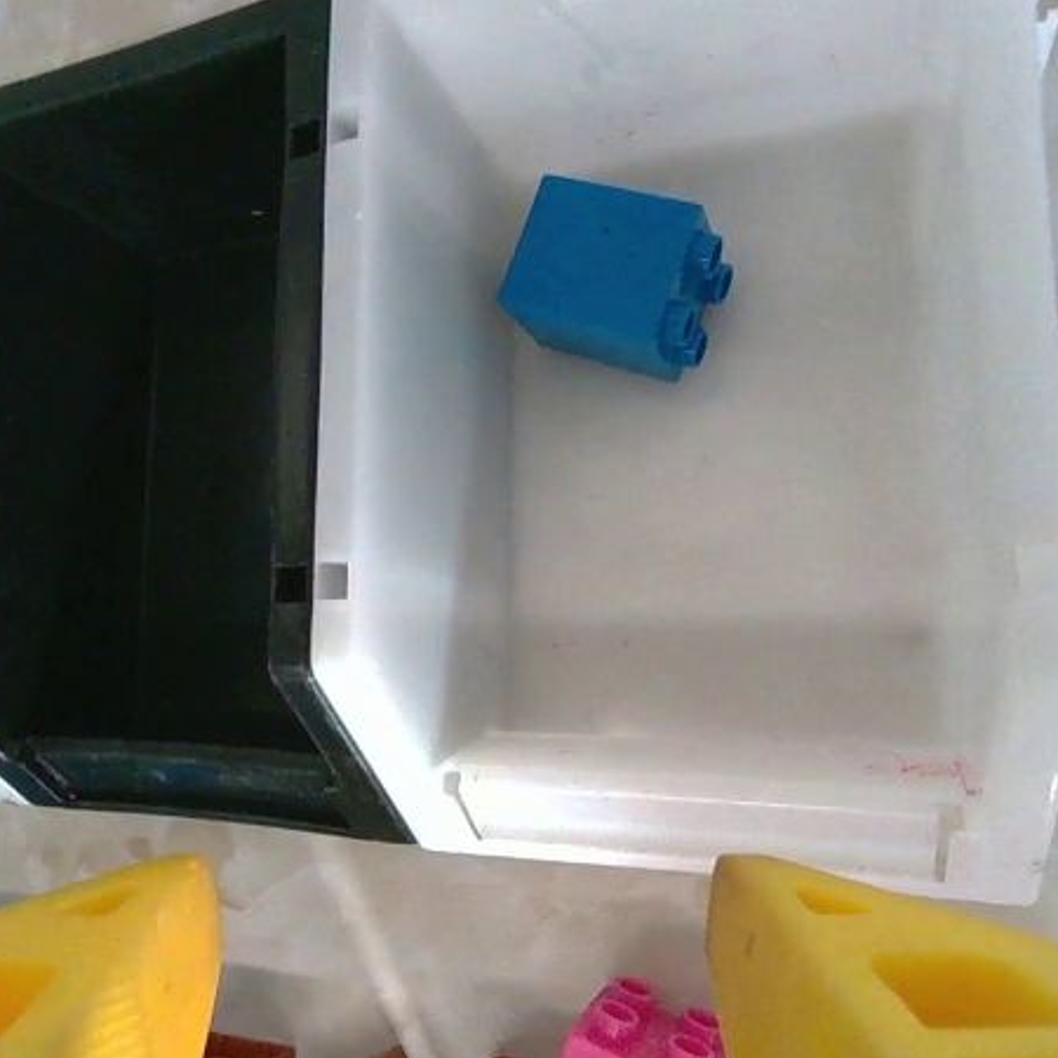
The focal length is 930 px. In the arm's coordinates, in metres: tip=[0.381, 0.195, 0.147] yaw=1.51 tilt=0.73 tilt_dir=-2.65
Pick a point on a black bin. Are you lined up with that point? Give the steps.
Black bin: at (106, 429)
Spot straight below the gripper: (666, 804)
Error right in the picture ≈ -0.165 m
Error up in the picture ≈ 0.100 m
Picture right, in the arm's axes = (cos(yaw), sin(yaw)) = (cos(1.51), sin(1.51)) = (0.061, 0.998)
Picture up, in the arm's axes = (-sin(yaw), cos(yaw)) = (-0.998, 0.061)
Move = error right · picture right + error up · picture up = -0.165 · (0.061, 0.998) + 0.100 · (-0.998, 0.061) = (-0.110, -0.159) m
New position = tip + move = (0.381, 0.195) + (-0.110, -0.159) = (0.271, 0.036) m
Distance to move = √((-0.110)² + (-0.159)²) = 0.193 m
Lined up (within 0.02 m)? 0.193 ≥ 0.02, so no
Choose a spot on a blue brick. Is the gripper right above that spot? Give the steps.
Blue brick: at (612, 278)
Spot straight below the gripper: (666, 804)
Error right in the picture ≈ -0.009 m
Error up in the picture ≈ 0.111 m
Picture right, in the arm's axes = (cos(yaw), sin(yaw)) = (cos(1.51), sin(1.51)) = (0.061, 0.998)
Picture up, in the arm's axes = (-sin(yaw), cos(yaw)) = (-0.998, 0.061)
Move = error right · picture right + error up · picture up = -0.009 · (0.061, 0.998) + 0.111 · (-0.998, 0.061) = (-0.111, -0.002) m
New position = tip + move = (0.381, 0.195) + (-0.111, -0.002) = (0.270, 0.193) m
Distance to move = √((-0.111)² + (-0.002)²) = 0.111 m
Lined up (within 0.02 m)? 0.111 ≥ 0.02, so no
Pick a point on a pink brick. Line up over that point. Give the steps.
Pink brick: at (661, 1047)
Spot straight below the gripper: (666, 804)
Error right in the picture ≈ -0.009 m
Error up in the picture ≈ -0.053 m
Picture right, in the arm's axes = (cos(yaw), sin(yaw)) = (cos(1.51), sin(1.51)) = (0.061, 0.998)
Picture up, in the arm's axes = (-sin(yaw), cos(yaw)) = (-0.998, 0.061)
Move = error right · picture right + error up · picture up = -0.009 · (0.061, 0.998) + (-0.053) · (-0.998, 0.061) = (0.052, -0.012) m
New position = tip + move = (0.381, 0.195) + (0.052, -0.012) = (0.433, 0.183) m
Distance to move = √(0.052² + (-0.012)²) = 0.053 m
Lined up to begin with (within 0.02 m)? 0.053 ≥ 0.02, so no
